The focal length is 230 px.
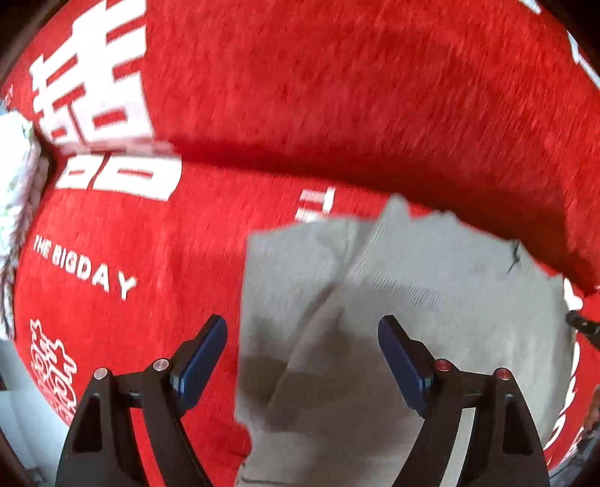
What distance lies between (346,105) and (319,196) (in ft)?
0.360

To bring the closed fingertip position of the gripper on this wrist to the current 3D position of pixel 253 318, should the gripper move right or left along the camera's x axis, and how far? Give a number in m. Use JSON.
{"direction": "left", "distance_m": 0.038}

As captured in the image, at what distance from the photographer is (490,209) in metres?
0.170

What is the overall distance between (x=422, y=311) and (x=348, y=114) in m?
0.170

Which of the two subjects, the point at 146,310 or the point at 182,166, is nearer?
the point at 146,310

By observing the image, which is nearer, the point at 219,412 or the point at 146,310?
the point at 219,412

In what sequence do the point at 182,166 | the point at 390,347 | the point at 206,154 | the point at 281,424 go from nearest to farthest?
the point at 390,347 < the point at 281,424 < the point at 206,154 < the point at 182,166

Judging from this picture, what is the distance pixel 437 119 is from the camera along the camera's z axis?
0.381 feet

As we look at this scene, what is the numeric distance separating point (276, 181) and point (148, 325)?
0.698 feet

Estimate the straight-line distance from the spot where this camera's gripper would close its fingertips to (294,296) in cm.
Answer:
5.1

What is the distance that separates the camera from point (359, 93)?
123mm

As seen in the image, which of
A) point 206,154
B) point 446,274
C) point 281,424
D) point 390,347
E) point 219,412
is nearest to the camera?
point 390,347

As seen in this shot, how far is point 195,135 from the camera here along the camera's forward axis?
0.634ft

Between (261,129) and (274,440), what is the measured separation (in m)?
0.251

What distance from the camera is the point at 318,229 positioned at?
209 mm

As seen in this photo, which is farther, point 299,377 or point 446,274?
point 446,274

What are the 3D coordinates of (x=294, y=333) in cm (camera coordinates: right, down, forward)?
(-0.6, 6.0, 17.2)

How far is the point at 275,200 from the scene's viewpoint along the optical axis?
23.6cm

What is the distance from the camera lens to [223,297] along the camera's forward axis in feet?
0.664

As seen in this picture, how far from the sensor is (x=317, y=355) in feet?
0.504

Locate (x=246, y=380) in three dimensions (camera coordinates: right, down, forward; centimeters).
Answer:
(-4.2, 9.6, 15.7)

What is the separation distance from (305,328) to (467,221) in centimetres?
21.3

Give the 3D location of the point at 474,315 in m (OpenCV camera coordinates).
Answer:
(0.172, 0.060, 0.177)

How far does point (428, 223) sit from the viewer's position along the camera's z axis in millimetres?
209

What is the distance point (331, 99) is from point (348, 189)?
0.112 metres

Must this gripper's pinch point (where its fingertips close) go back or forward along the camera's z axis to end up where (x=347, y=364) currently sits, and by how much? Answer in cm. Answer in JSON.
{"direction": "forward", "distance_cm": 2.3}

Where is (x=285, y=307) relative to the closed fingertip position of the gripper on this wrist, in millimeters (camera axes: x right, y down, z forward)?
(-13, 6, 48)
